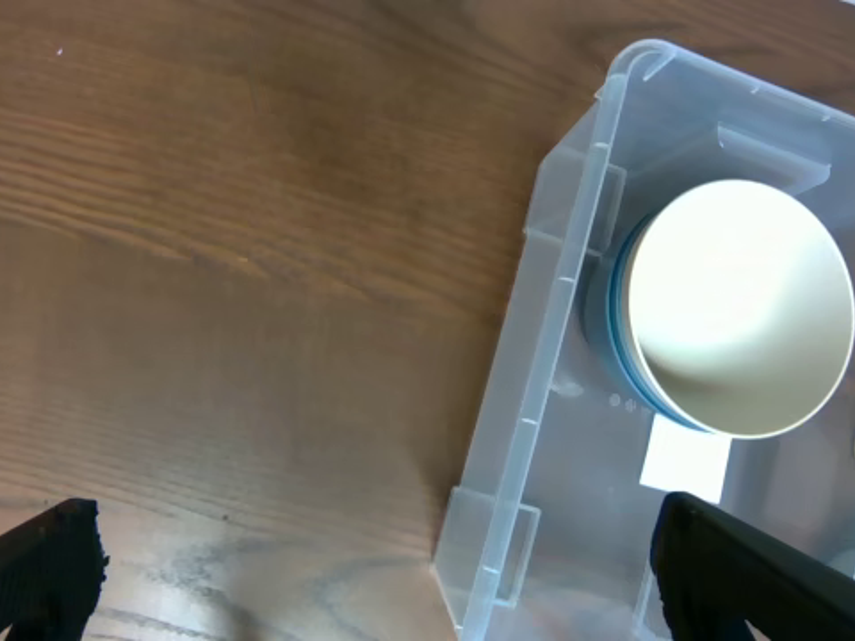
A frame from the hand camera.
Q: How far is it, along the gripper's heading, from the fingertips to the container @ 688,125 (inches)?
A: 13.3
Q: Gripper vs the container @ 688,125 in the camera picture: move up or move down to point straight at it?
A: up
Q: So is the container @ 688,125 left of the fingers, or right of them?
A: right
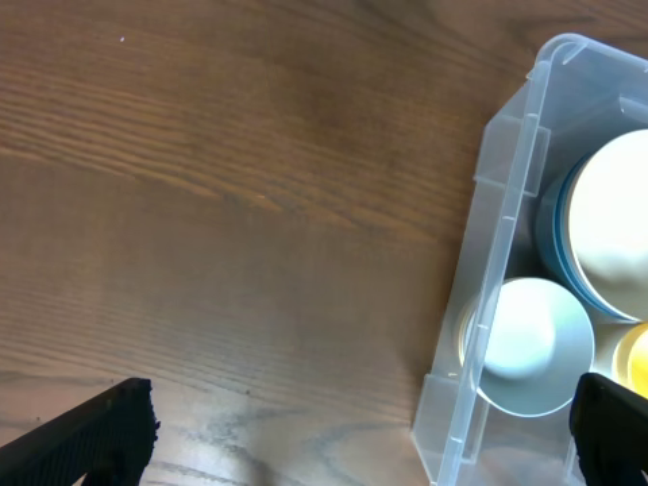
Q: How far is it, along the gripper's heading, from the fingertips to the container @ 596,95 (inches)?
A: 13.4
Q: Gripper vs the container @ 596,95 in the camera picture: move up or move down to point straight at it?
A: up
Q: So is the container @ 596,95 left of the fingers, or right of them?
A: right
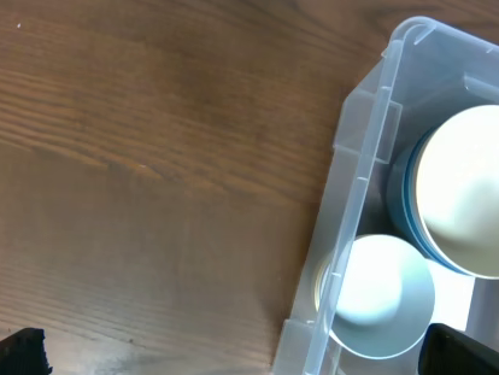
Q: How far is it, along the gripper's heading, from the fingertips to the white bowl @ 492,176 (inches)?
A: 12.6
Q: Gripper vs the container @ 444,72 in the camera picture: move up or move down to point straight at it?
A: up
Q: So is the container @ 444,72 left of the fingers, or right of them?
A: right
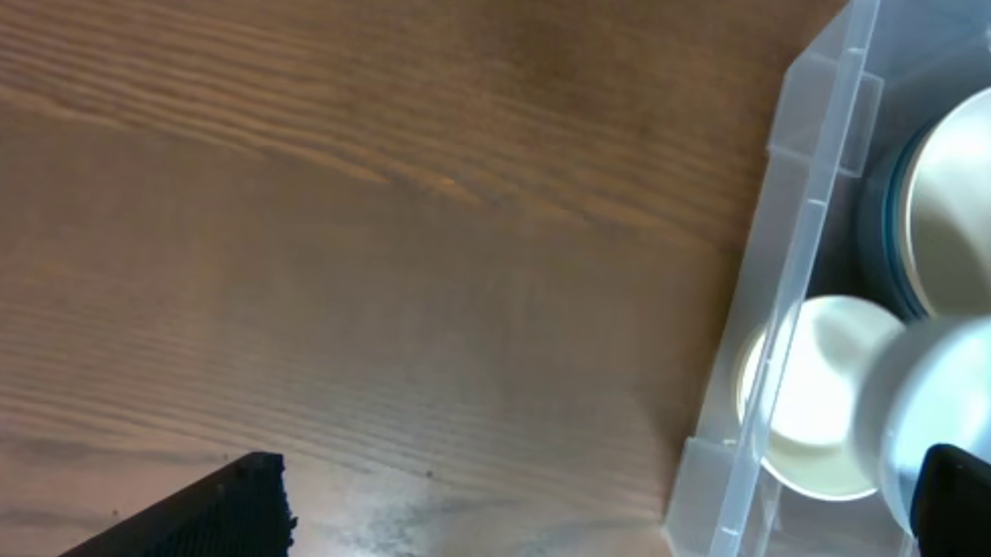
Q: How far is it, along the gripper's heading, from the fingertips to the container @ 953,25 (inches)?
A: 13.2
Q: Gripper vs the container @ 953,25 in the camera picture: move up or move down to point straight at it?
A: up
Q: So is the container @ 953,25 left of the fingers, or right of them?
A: right
